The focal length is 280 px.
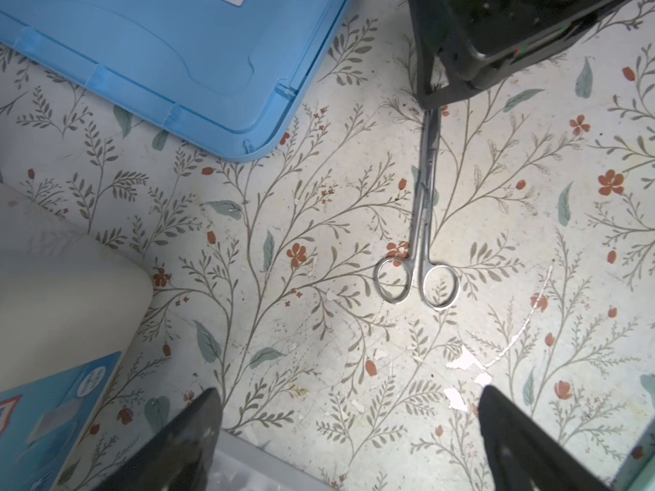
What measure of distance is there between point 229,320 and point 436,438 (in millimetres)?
167

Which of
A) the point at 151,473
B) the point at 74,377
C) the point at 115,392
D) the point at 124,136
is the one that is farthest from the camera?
the point at 124,136

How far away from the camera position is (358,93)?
0.218 meters

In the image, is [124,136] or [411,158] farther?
[124,136]

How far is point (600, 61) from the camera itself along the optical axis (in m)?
0.195

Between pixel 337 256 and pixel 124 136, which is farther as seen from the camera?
pixel 124 136

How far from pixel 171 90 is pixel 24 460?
24.1cm

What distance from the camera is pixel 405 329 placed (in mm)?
194

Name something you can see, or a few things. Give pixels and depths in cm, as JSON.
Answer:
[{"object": "scissors", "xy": [422, 204], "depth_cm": 20.2}, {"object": "mat", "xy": [593, 297], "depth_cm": 17.9}]

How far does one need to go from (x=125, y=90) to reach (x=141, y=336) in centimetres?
18.5

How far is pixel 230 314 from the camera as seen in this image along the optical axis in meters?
0.213

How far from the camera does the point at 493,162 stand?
0.198 m

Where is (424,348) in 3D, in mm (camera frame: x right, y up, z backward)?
(70, -69, -191)

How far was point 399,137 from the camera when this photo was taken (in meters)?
0.210

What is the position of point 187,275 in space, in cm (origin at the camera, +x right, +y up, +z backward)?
(-10.6, -2.2, -22.1)

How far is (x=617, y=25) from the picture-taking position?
0.641 ft

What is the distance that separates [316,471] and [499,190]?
23.0 cm

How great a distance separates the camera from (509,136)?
0.651 feet
